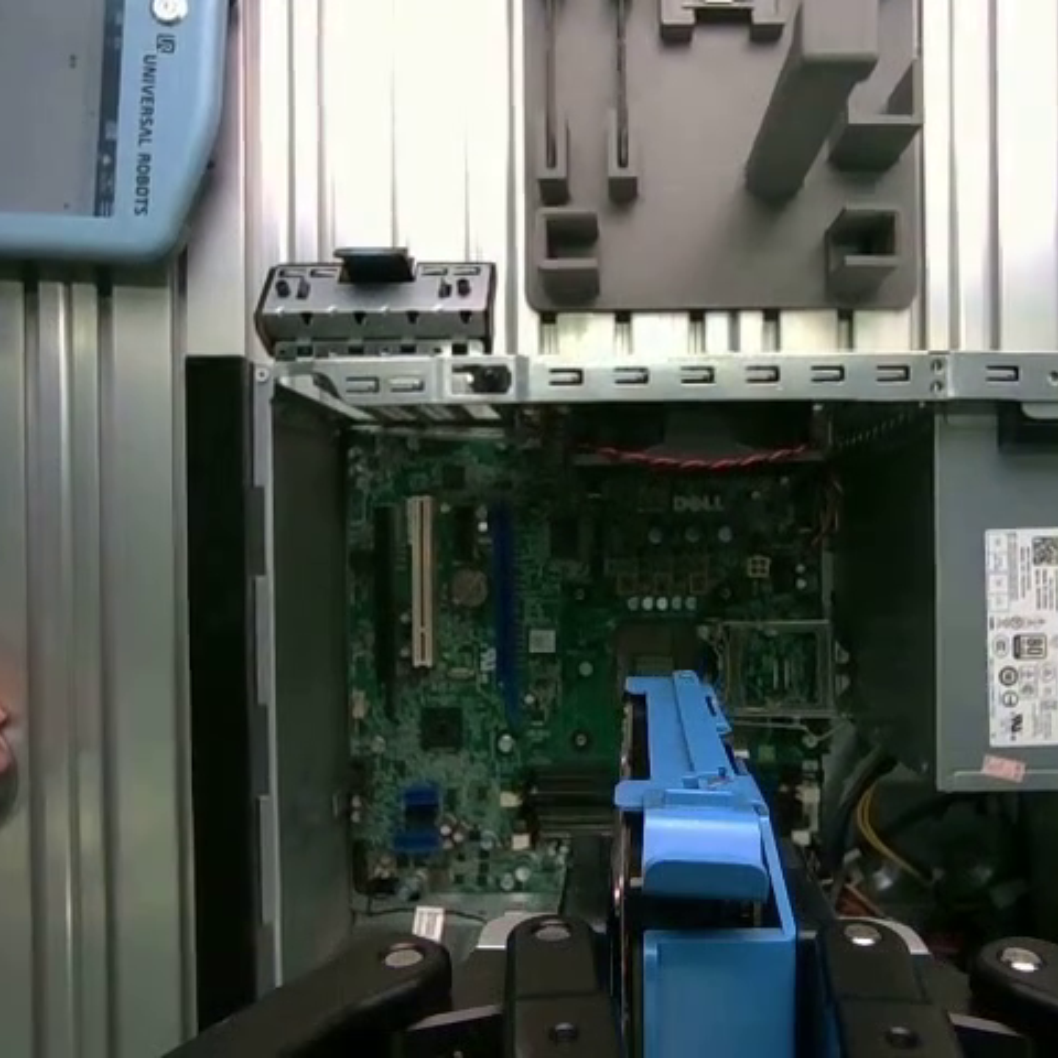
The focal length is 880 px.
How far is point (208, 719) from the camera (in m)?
0.291
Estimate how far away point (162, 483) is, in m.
0.462
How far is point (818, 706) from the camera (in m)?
0.431
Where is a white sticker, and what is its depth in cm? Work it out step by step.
Pixel: (1048, 651)
Opposite edges: (1044, 529), (1048, 745)
Apparent size = sqrt((1048 - 1044)^2 + (745 - 529)^2) = 216 px
Real size ≈ 7.7 cm
Distance = focal length * real size / apparent size = 880 * 7.7 / 216 = 31.4 cm
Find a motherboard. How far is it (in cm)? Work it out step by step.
Pixel: (523, 574)
Opposite edges: (351, 666), (840, 658)
Apparent size = sqrt((840 - 351)^2 + (666 - 658)^2) = 489 px
Real size ≈ 24.7 cm
Distance = focal length * real size / apparent size = 880 * 24.7 / 489 = 44.4 cm
